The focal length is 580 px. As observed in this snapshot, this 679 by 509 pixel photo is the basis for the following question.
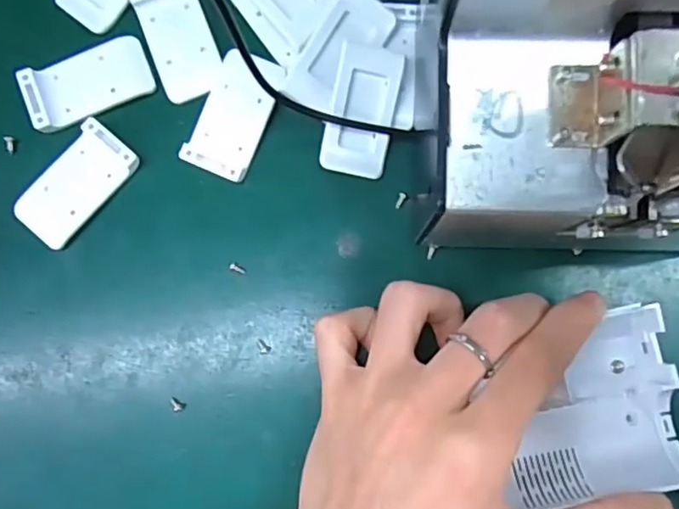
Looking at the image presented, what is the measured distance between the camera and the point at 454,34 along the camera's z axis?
178mm

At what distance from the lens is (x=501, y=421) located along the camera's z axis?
0.612 ft

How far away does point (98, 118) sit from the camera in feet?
0.85

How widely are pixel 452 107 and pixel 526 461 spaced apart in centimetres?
14.4

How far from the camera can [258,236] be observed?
0.838 ft

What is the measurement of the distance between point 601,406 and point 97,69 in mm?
261

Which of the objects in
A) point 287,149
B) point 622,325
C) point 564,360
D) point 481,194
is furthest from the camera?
point 287,149

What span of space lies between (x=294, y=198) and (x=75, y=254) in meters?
0.10

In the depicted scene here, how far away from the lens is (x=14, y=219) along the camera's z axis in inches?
10.14

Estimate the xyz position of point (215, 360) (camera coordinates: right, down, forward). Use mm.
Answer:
(-54, 46, 249)

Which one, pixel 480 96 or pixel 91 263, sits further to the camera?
pixel 91 263

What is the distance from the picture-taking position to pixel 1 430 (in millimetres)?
246

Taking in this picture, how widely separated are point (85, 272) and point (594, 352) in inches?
8.63

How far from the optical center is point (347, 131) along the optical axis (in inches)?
9.98

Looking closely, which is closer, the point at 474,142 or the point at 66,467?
the point at 474,142

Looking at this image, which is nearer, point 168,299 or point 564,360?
point 564,360

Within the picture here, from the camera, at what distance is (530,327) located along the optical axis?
0.682ft

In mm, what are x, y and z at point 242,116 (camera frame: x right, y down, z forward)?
(-43, -61, 258)

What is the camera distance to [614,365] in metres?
0.23

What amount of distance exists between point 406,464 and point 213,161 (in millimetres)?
149

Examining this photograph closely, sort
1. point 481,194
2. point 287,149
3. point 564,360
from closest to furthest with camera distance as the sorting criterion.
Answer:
point 481,194 → point 564,360 → point 287,149

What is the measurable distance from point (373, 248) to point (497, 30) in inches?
4.12

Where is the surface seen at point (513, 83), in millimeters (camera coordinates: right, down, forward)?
(53, -52, 178)
